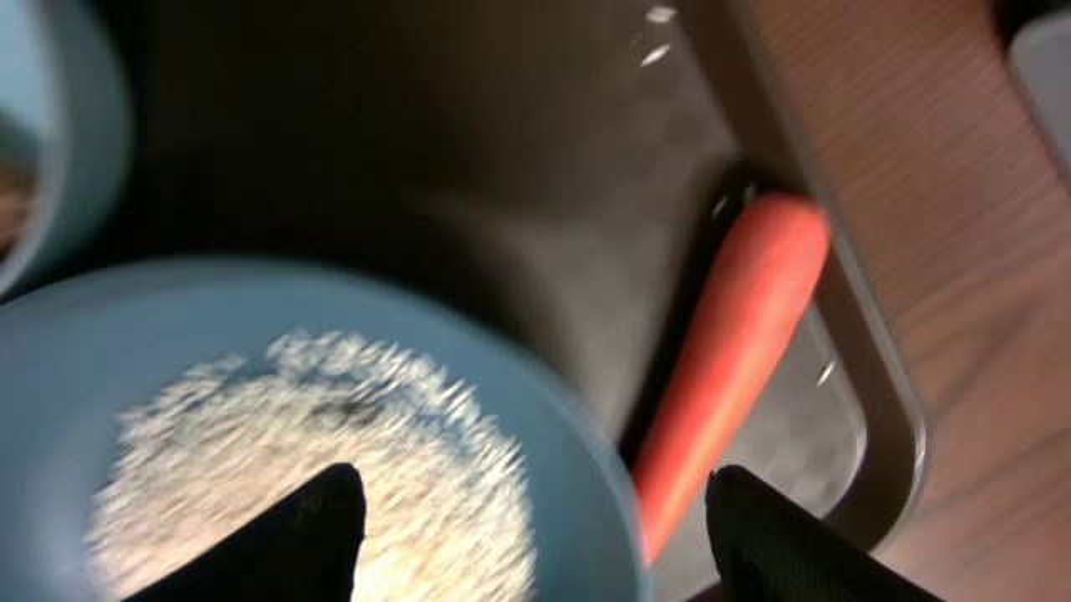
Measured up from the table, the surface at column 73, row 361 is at 0.024 m.
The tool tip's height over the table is 0.088 m.
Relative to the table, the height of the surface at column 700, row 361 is 0.023 m.
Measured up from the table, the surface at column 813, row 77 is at 0.000 m.
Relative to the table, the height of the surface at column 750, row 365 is 0.029 m.
